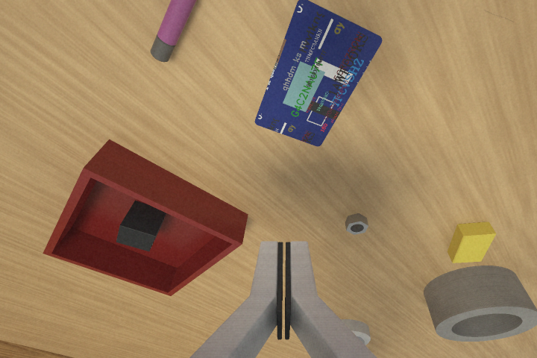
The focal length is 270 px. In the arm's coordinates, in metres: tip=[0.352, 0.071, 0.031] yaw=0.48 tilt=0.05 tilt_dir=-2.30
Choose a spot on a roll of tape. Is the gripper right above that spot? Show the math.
Roll of tape: at (479, 298)
Where the gripper would land: (293, 107)
Offset right in the image: about 0.213 m
Offset up in the image: about -0.203 m
Image right, in the arm's axes = (cos(yaw), sin(yaw)) = (cos(0.48), sin(0.48)) = (0.887, 0.462)
Image up, in the arm's axes = (-sin(yaw), cos(yaw)) = (-0.462, 0.887)
Move = offset right * image right + offset up * image up = 0.213 * (0.887, 0.462) + (-0.203) * (-0.462, 0.887) = (0.283, -0.082) m
New position = tip + move = (0.352, 0.071) + (0.283, -0.082) = (0.635, -0.011) m
Length of the move = sqrt(0.283^2 + (-0.082)^2) = 0.295 m
Lined up (within 0.02 m)? 0.295 >= 0.02, so no
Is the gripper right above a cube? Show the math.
Cube: at (140, 226)
Where the gripper would land: (293, 107)
Offset right in the image: about -0.133 m
Offset up in the image: about -0.109 m
Image right, in the arm's axes = (cos(yaw), sin(yaw)) = (cos(0.48), sin(0.48)) = (0.887, 0.462)
Image up, in the arm's axes = (-sin(yaw), cos(yaw)) = (-0.462, 0.887)
Move = offset right * image right + offset up * image up = -0.133 * (0.887, 0.462) + (-0.109) * (-0.462, 0.887) = (-0.068, -0.158) m
New position = tip + move = (0.352, 0.071) + (-0.068, -0.158) = (0.284, -0.087) m
Length of the move = sqrt((-0.068)^2 + (-0.158)^2) = 0.172 m
Lined up (within 0.02 m)? 0.172 >= 0.02, so no
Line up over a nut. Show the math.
Nut: at (356, 220)
Where the gripper would land: (293, 107)
Offset right in the image: about 0.064 m
Offset up in the image: about -0.112 m
Image right, in the arm's axes = (cos(yaw), sin(yaw)) = (cos(0.48), sin(0.48)) = (0.887, 0.462)
Image up, in the arm's axes = (-sin(yaw), cos(yaw)) = (-0.462, 0.887)
Move = offset right * image right + offset up * image up = 0.064 * (0.887, 0.462) + (-0.112) * (-0.462, 0.887) = (0.109, -0.070) m
New position = tip + move = (0.352, 0.071) + (0.109, -0.070) = (0.461, 0.001) m
Length of the move = sqrt(0.109^2 + (-0.070)^2) = 0.130 m
Lined up already (within 0.02 m)? 0.130 >= 0.02, so no
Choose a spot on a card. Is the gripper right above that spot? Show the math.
Card: at (315, 73)
Where the gripper would land: (293, 107)
Offset right in the image: about 0.014 m
Offset up in the image: about 0.024 m
Image right, in the arm's axes = (cos(yaw), sin(yaw)) = (cos(0.48), sin(0.48)) = (0.887, 0.462)
Image up, in the arm's axes = (-sin(yaw), cos(yaw)) = (-0.462, 0.887)
Move = offset right * image right + offset up * image up = 0.014 * (0.887, 0.462) + 0.024 * (-0.462, 0.887) = (0.001, 0.028) m
New position = tip + move = (0.352, 0.071) + (0.001, 0.028) = (0.353, 0.099) m
Length of the move = sqrt(0.001^2 + 0.028^2) = 0.028 m
Lined up (within 0.02 m)? 0.028 >= 0.02, so no
